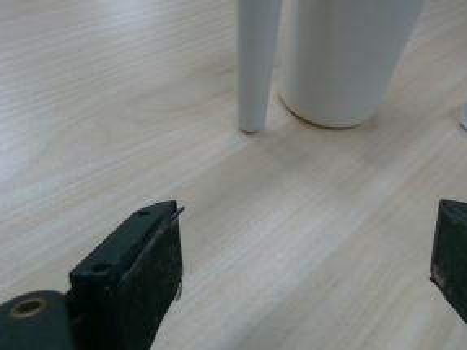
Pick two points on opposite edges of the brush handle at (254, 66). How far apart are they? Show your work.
Real size ≈ 1.8 cm
Opposite edges: (238, 66), (272, 66)
Size in pixels = 272 − 238 = 34 px
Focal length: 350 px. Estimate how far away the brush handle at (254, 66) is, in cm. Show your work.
Distance = focal length × real size ÷ size in pixels = 350 × 1.8 ÷ 34 = 18.5 cm
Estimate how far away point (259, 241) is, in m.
0.169
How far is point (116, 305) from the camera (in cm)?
6.5
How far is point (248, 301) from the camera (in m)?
0.149
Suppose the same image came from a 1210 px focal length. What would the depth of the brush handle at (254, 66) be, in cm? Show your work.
Distance = focal length × real size ÷ size in pixels = 1210 × 1.8 ÷ 34 = 64.1 cm
